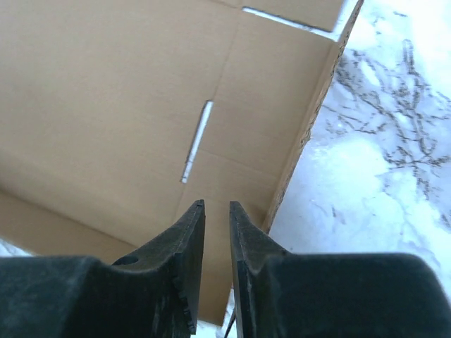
Question: How far past the fingertips, in the pointing direction, is the cardboard at pixel (107, 86), in cm?
Answer: Roughly 8.8 centimeters ahead of the tips.

Question: What's the remaining forward stroke to the narrow slit at pixel (208, 105), in cm?
Answer: Around 7.0 centimeters to go.

Question: left or right to line up w/ the cardboard at pixel (107, 86)?
Answer: It's left for the cardboard at pixel (107, 86).

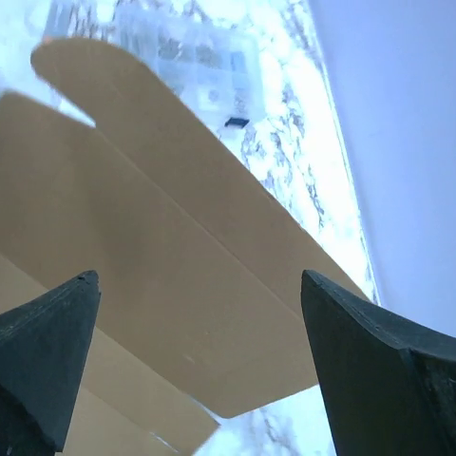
Question: How far past the fingertips, in the pointing direction, is the cardboard at pixel (139, 199), in cm?
Answer: Roughly 11.9 centimeters ahead of the tips.

Question: left or right to line up w/ the cardboard at pixel (139, 199)?
Answer: It's left for the cardboard at pixel (139, 199).

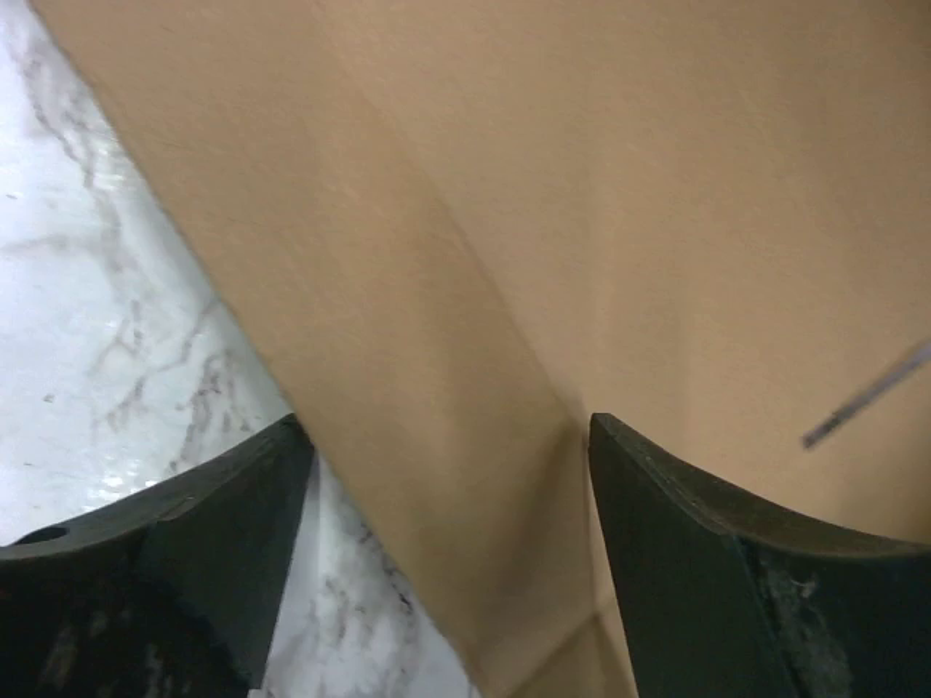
Question: How far past the fingertips, in the pointing direction, is the cardboard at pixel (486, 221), in cm?
Answer: Roughly 4.6 centimeters ahead of the tips.

Question: left or right to line up w/ the cardboard?
Answer: It's right for the cardboard.

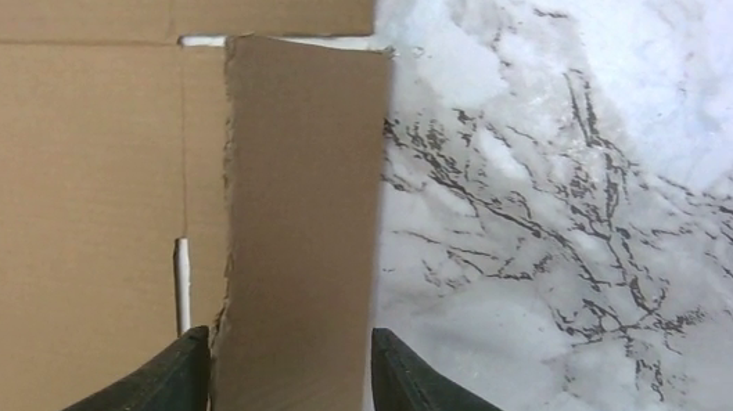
Question: How far past the fingertips, in the pointing direction, is the box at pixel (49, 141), in cm?
Answer: Roughly 7.2 centimeters ahead of the tips.

Question: left or right to line up w/ the box?
Answer: It's left for the box.

